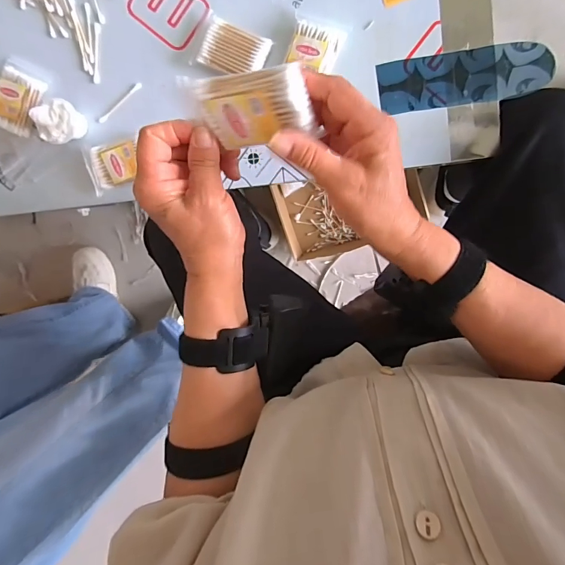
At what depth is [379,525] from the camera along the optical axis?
0.197 m

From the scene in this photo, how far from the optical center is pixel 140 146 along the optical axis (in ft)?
0.860

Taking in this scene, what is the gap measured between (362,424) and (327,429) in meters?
0.024

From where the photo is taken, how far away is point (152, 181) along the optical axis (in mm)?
260

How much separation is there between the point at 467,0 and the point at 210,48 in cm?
30.1

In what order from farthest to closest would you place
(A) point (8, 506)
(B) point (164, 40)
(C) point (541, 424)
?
(A) point (8, 506)
(B) point (164, 40)
(C) point (541, 424)

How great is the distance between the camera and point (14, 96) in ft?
1.551

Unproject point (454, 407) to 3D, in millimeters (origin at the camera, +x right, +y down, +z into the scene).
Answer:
(107, 74, 231)

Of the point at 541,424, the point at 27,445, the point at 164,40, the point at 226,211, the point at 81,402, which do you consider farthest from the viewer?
the point at 81,402

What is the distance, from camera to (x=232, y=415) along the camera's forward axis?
31.8cm

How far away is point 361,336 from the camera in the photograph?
43.5 cm

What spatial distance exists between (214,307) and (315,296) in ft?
0.709

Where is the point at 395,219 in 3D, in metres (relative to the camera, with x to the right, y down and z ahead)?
(0.078, -0.044, 0.240)

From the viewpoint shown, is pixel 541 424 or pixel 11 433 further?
pixel 11 433

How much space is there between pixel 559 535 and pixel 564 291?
259mm

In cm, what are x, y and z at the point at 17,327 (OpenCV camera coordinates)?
(-51.8, 7.6, 82.3)

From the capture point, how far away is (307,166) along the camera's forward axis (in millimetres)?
226

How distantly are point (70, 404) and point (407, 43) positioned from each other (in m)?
0.702

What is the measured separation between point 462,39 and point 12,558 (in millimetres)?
767

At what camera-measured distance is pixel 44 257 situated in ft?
3.592

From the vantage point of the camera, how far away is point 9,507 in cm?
51.1

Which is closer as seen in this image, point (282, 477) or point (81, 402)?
point (282, 477)

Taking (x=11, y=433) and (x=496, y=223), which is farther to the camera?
(x=11, y=433)
